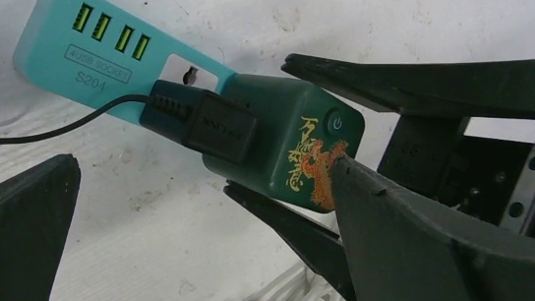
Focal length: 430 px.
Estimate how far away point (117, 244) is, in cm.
26.1
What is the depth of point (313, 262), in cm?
19.4
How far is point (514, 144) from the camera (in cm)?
18.5
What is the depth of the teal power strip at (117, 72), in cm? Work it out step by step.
Physical size ≈ 4.5 cm
Endpoints: (101, 106), (143, 22)
Size in pixels = √((143 − 101)² + (106 − 22)²) = 94 px
Depth = focal length × physical size ÷ size in pixels = 430 × 4.5 ÷ 94 = 20.6 cm
